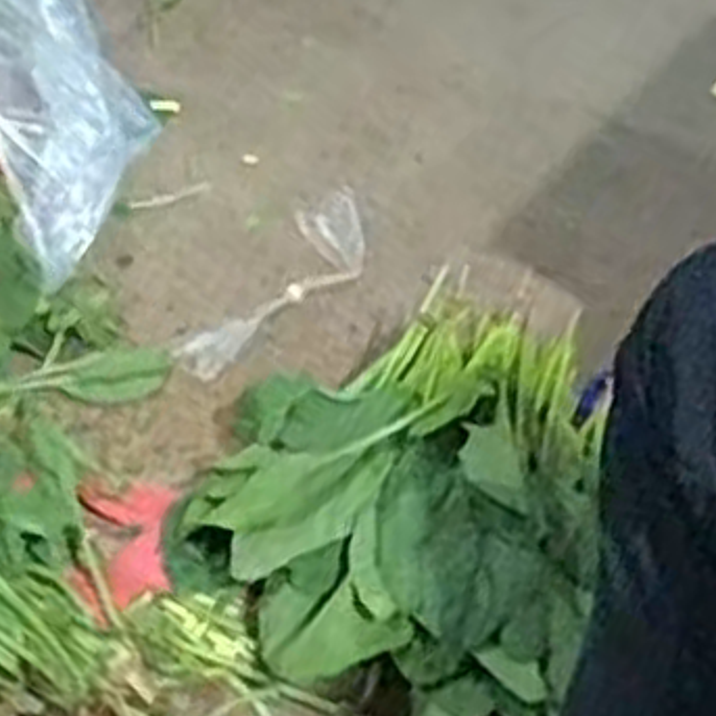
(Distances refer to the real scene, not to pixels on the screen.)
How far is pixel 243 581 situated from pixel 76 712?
0.146m

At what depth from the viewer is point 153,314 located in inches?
49.88

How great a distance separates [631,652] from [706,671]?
0.051m

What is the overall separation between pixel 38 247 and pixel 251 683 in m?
0.436

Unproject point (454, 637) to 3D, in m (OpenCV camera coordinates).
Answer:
(0.064, 0.186, 0.953)

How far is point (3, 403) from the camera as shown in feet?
3.698

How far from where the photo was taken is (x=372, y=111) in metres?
1.540

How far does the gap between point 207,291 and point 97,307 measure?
117 millimetres

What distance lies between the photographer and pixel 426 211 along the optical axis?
145.8 cm

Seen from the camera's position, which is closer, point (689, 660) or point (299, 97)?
point (689, 660)

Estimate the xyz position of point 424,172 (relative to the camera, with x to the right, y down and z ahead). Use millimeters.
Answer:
(70, -195, 1477)

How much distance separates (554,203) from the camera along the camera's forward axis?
1.454m

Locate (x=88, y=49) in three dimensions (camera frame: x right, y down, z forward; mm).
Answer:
(-254, -292, 1308)

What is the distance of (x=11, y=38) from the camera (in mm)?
1318

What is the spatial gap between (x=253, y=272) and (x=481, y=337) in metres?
0.296

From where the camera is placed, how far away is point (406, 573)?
96.8 centimetres

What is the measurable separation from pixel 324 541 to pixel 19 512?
0.720ft

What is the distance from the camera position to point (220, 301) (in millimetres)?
1298

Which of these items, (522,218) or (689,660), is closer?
(689,660)

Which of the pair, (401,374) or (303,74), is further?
(303,74)

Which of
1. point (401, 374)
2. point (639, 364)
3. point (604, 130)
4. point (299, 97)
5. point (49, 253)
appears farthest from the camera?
point (299, 97)

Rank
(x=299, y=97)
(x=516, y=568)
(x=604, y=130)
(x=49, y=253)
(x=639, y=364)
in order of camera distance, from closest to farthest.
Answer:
(x=639, y=364)
(x=516, y=568)
(x=49, y=253)
(x=604, y=130)
(x=299, y=97)

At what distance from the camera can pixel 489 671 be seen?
91.3 centimetres
